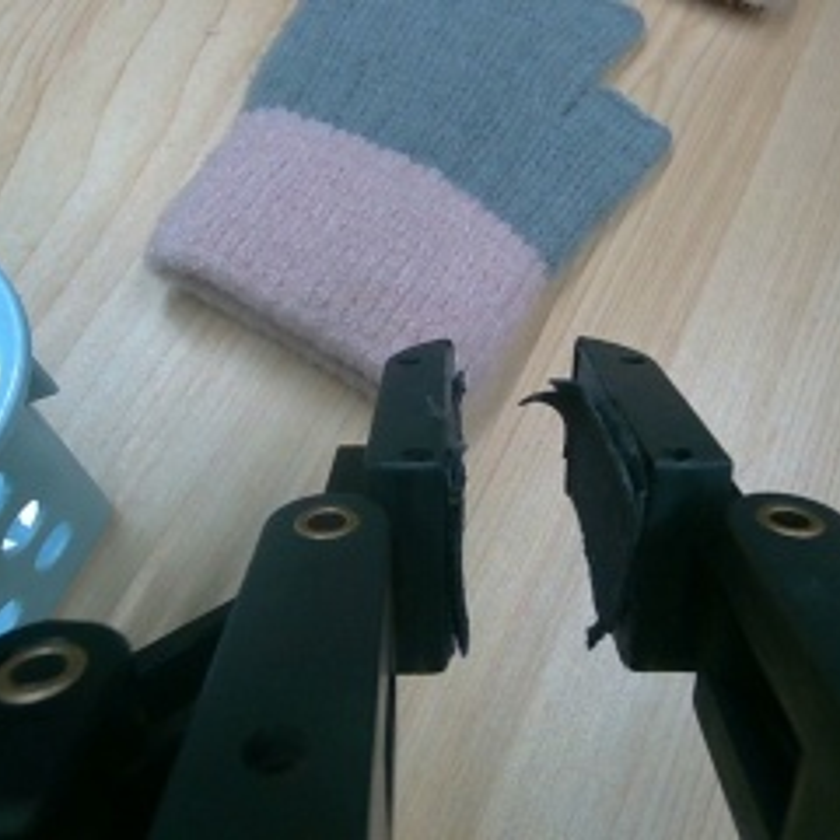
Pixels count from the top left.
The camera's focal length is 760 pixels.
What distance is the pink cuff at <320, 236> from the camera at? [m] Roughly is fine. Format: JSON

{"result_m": 0.17}

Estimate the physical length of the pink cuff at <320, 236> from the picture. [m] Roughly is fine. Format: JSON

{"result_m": 0.08}

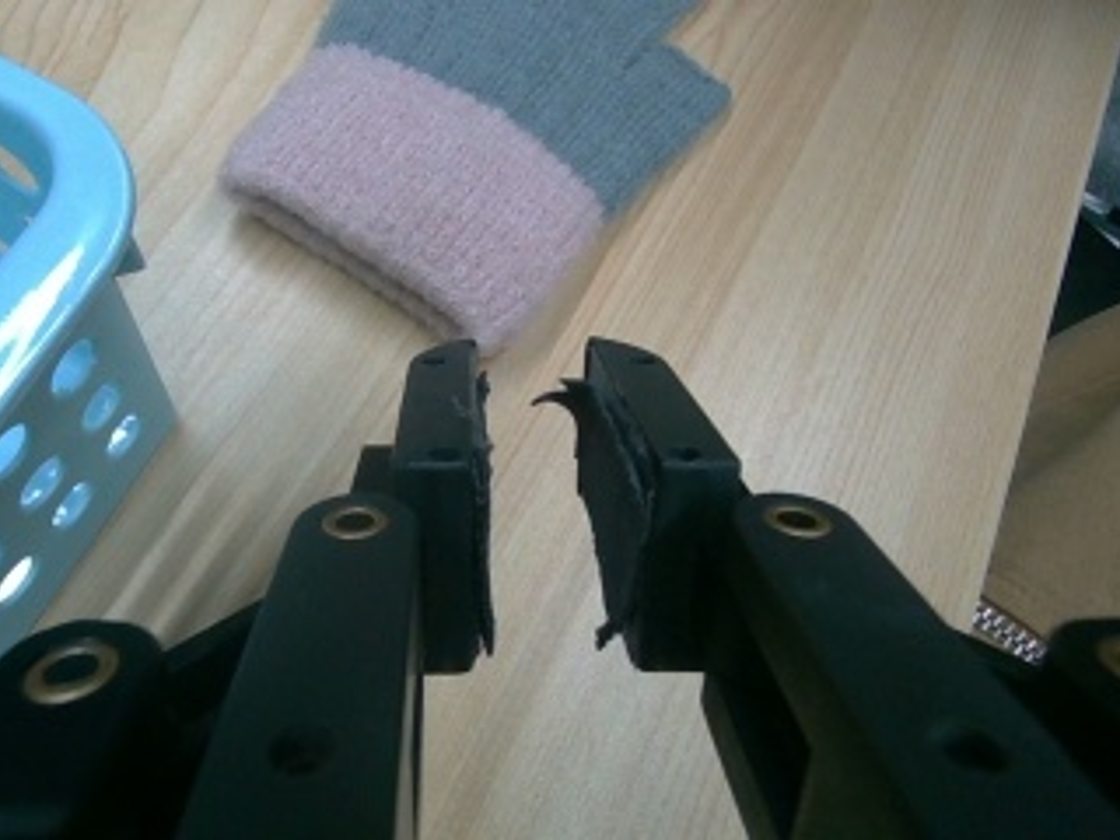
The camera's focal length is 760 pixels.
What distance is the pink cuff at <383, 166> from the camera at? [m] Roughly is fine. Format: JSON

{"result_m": 0.17}

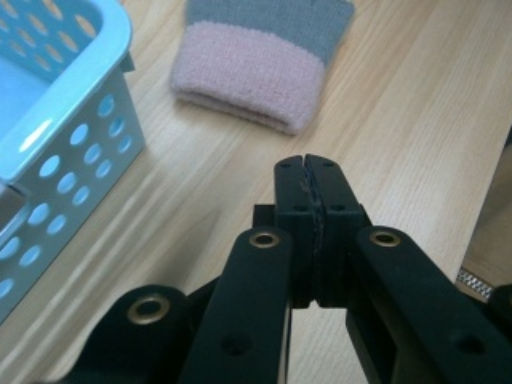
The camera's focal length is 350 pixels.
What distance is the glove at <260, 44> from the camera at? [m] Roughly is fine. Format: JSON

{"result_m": 0.20}

